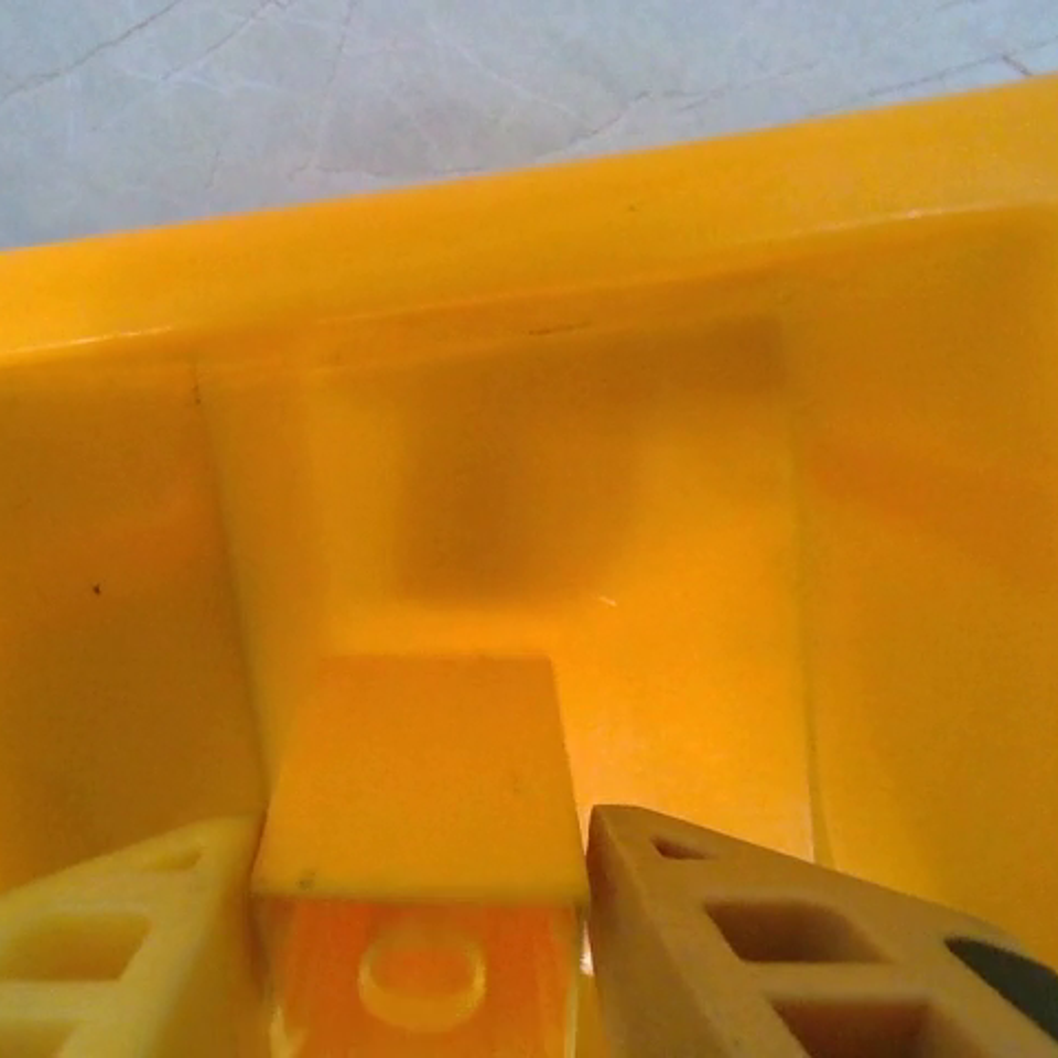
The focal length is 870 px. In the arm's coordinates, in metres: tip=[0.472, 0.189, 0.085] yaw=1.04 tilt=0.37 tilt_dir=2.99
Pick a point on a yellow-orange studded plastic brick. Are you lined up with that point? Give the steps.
Yellow-orange studded plastic brick: pixel (417, 772)
Spot straight below the gripper: (424, 858)
Error right in the image ~ 0.000 m
Error up in the image ~ 0.010 m
Image right, in the arm's axes = (cos(yaw), sin(yaw)) = (cos(1.04), sin(1.04)) = (0.506, 0.862)
Image up, in the arm's axes = (-sin(yaw), cos(yaw)) = (-0.862, 0.506)
Move = error right * image right + error up * image up = 0.000 * (0.506, 0.862) + 0.010 * (-0.862, 0.506) = (-0.009, 0.005) m
Target = tip + move = (0.472, 0.189) + (-0.009, 0.005) = (0.463, 0.194) m
Length of the move = sqrt((-0.009)**2 + 0.005**2) = 0.010 m
Lined up (within 0.02 m)? 0.010 < 0.02, so yes
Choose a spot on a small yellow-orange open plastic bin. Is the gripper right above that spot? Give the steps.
Small yellow-orange open plastic bin: pixel (23, 618)
Spot straight below the gripper: (424, 858)
Error right in the image ~ -0.045 m
Error up in the image ~ 0.026 m
Image right, in the arm's axes = (cos(yaw), sin(yaw)) = (cos(1.04), sin(1.04)) = (0.506, 0.862)
Image up, in the arm's axes = (-sin(yaw), cos(yaw)) = (-0.862, 0.506)
Move = error right * image right + error up * image up = -0.045 * (0.506, 0.862) + 0.026 * (-0.862, 0.506) = (-0.045, -0.026) m
Target = tip + move = (0.472, 0.189) + (-0.045, -0.026) = (0.427, 0.163) m
Length of the move = sqrt((-0.045)**2 + (-0.026)**2) = 0.052 m
Lined up (within 0.02 m)? 0.052 >= 0.02, so no
